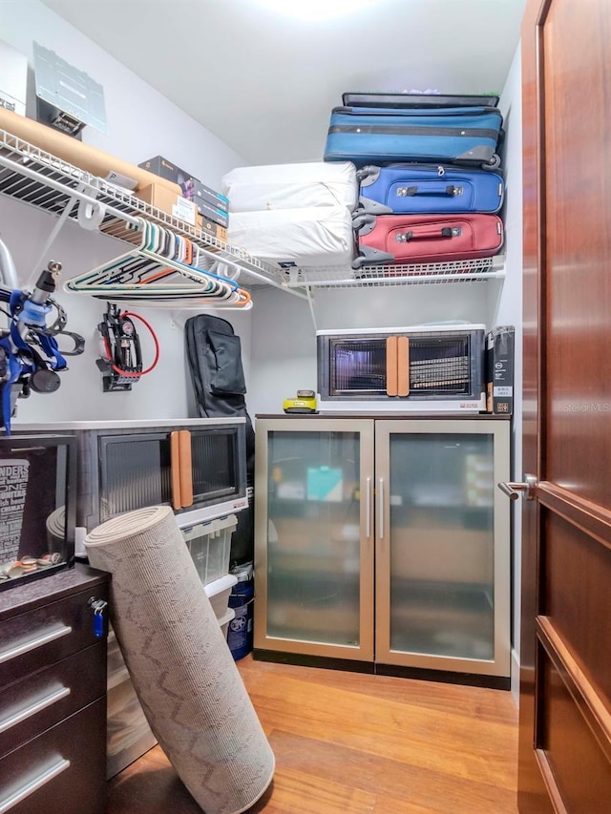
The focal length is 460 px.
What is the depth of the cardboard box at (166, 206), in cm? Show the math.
Edges: (136, 190), (197, 220)
Real size ≈ 23.2 cm
Apparent size = √((197 - 136)² + (220 - 190)²) = 68 px
Distance = focal length · real size / apparent size = 460 · 23.2 / 68 = 156.9 cm
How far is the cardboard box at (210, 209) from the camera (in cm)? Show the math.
Edges: (192, 201), (228, 220)
Real size ≈ 16.2 cm
Apparent size = √((228 - 192)² + (220 - 201)²) = 41 px
Distance = focal length · real size / apparent size = 460 · 16.2 / 41 = 181.8 cm
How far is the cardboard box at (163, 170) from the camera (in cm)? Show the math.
Edges: (149, 158), (194, 179)
Real size ≈ 18.8 cm
Apparent size = √((194 - 149)² + (179 - 158)²) = 50 px
Distance = focal length · real size / apparent size = 460 · 18.8 / 50 = 173.0 cm
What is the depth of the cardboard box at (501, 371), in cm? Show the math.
Edges: (500, 326), (500, 415)
Real size ≈ 37.5 cm
Apparent size = 415 - 326 = 89 px
Distance = focal length · real size / apparent size = 460 · 37.5 / 89 = 193.8 cm
